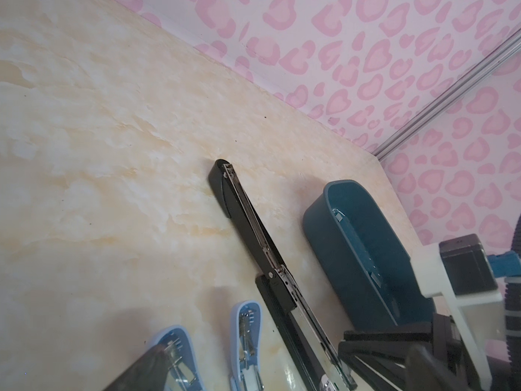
[request] The long black stapler @ (x=324, y=372) sits on which side of the fingers, left or right?
[reply] right
[request] How far away along the pointing direction is the long black stapler @ (x=324, y=372) from the gripper fingertips (inches)?
[reply] 4.0 inches
